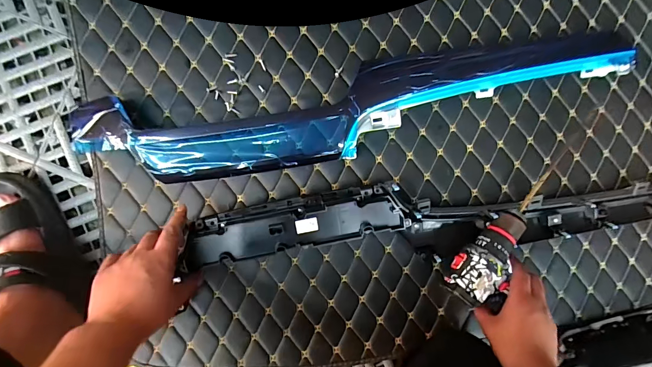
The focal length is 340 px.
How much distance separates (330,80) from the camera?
54.1 cm

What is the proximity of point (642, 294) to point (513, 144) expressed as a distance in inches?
12.85

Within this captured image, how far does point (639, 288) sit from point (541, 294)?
0.248m

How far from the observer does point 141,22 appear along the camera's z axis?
1.752 ft

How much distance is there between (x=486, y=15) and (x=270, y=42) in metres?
0.353

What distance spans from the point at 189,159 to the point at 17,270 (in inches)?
10.14

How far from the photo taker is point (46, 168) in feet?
1.738

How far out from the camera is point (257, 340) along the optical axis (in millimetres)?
527

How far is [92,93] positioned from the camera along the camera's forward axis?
52.8 centimetres

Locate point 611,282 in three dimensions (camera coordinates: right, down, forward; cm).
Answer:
(46.9, 16.3, 56.1)

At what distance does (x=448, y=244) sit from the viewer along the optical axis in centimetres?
56.6

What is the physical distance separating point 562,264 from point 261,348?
50.4 cm

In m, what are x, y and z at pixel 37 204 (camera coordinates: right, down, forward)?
(-0.435, 0.032, 0.505)

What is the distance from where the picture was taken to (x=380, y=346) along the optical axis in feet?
1.762

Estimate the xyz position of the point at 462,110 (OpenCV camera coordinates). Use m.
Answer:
(0.220, -0.118, 0.555)

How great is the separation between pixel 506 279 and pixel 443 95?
284 mm

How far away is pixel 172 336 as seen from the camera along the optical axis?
518 mm

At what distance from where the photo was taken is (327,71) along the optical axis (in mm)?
542
